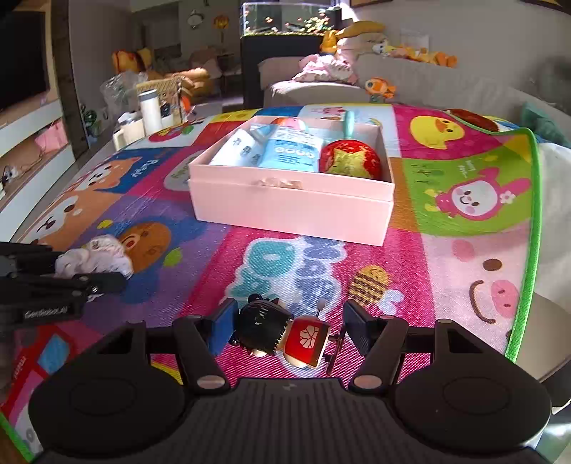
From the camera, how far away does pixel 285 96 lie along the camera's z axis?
145.3cm

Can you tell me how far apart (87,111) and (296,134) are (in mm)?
3423

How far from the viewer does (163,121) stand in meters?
0.79

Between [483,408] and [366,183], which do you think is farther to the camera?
[366,183]

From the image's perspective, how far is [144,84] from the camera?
0.83m

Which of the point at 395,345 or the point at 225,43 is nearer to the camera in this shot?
the point at 395,345

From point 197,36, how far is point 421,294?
5.70m

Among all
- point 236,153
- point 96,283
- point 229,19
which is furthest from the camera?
point 229,19

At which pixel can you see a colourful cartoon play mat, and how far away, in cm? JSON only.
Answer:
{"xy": [464, 200], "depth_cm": 29.2}

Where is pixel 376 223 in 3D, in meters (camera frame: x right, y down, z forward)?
(0.078, -0.016, 0.229)

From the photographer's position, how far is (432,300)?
0.20m

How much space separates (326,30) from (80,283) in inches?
108.72

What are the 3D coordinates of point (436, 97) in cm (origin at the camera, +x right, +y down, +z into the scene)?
(71.7, -70.1, 101.0)

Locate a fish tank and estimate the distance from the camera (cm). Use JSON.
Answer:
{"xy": [285, 17], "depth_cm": 185.7}

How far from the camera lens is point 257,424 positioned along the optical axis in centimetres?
4.3

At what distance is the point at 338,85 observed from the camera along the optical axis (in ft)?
5.29

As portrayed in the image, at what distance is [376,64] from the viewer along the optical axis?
55.75 inches

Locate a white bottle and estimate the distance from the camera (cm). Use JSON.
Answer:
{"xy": [149, 110], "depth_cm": 70.2}

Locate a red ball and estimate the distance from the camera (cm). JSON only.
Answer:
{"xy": [351, 164], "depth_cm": 26.3}

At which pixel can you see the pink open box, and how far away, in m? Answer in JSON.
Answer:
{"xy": [292, 208], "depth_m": 0.243}

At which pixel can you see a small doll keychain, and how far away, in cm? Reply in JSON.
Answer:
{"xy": [282, 334], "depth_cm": 12.7}

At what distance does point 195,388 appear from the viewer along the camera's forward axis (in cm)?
5.3

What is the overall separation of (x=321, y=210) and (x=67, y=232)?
33.5 centimetres
